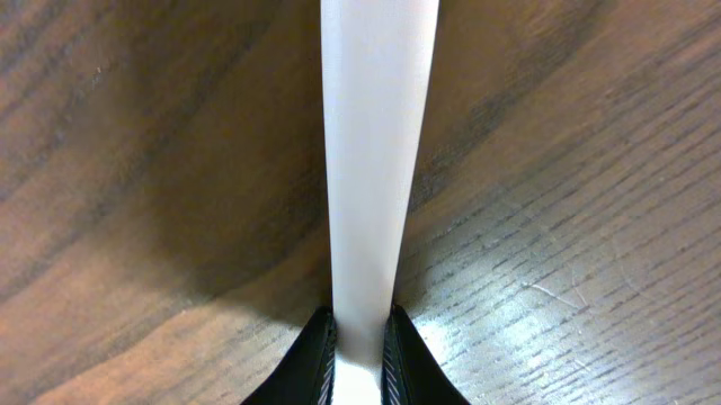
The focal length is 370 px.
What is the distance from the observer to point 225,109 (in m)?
0.08

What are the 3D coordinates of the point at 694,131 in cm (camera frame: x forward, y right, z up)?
(8.0, 7.4, 1.5)

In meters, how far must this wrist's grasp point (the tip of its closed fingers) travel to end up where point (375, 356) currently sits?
0.01

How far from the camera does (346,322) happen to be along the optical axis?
0.10m

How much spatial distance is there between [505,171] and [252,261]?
0.213 ft

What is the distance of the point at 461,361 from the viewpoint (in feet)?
0.33

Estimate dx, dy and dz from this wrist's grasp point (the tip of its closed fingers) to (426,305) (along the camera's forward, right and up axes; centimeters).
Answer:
(0.1, 1.8, 0.7)

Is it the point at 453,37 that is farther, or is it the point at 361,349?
the point at 361,349

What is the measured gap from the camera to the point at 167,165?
8.5 cm

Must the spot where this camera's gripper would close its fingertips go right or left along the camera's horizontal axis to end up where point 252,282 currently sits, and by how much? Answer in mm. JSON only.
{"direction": "left", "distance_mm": 27}

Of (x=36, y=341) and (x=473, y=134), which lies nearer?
(x=473, y=134)

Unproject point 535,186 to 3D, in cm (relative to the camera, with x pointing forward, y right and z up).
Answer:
(8.5, 4.2, 0.3)

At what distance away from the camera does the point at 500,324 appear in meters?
0.10

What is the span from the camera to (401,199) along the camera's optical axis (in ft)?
0.28

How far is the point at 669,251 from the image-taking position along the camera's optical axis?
0.09 metres

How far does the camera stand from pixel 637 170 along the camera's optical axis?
8.3 centimetres

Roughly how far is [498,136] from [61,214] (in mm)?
107

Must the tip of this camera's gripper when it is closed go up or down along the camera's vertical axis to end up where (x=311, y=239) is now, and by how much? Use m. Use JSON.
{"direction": "up", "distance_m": 0.025}

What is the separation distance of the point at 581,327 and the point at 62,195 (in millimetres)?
137

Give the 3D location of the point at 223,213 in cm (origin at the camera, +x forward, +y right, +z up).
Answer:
(8.9, -3.2, -0.3)

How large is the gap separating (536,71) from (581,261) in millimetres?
48

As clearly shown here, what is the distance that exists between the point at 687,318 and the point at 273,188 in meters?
0.11

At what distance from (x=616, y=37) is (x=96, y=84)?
0.365ft

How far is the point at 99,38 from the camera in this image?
0.08m

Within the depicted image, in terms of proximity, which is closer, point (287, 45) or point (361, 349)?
point (287, 45)
